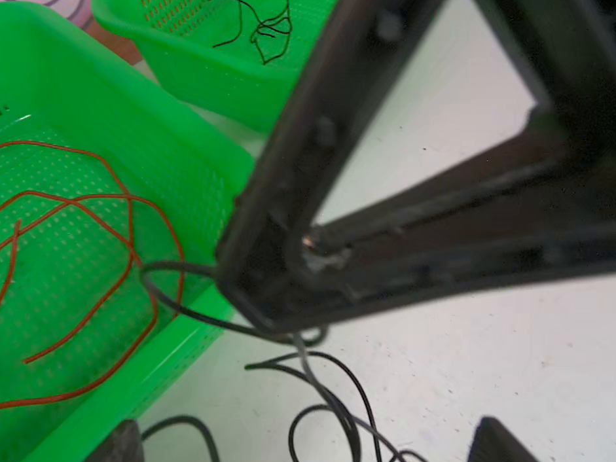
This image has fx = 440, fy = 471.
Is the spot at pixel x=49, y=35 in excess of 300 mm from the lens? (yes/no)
Yes
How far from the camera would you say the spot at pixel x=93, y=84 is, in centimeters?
Seen from the camera, the spot at pixel x=93, y=84 lies at a depth of 34.3 cm.
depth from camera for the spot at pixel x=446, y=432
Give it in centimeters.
The spot at pixel x=446, y=432 is at a depth of 26.5 cm.
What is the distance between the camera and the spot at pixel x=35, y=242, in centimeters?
The spot at pixel x=35, y=242 has a depth from the camera of 34.7 cm.
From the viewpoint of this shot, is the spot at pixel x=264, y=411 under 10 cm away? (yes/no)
No
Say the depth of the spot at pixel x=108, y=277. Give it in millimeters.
Seen from the camera, the spot at pixel x=108, y=277 lies at a depth of 329 mm.
